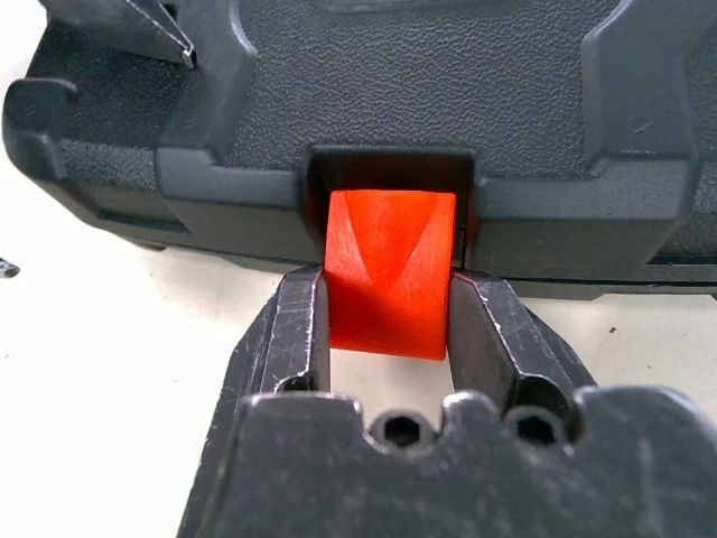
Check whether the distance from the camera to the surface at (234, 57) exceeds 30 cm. no
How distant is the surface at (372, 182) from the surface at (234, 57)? Estimated: 4.9 cm.
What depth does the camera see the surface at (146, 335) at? That's 15.2 cm.
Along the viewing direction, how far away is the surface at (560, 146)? It's 8.8 cm away.
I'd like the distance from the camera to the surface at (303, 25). 11.2 cm, roughly.
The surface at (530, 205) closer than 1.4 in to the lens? no
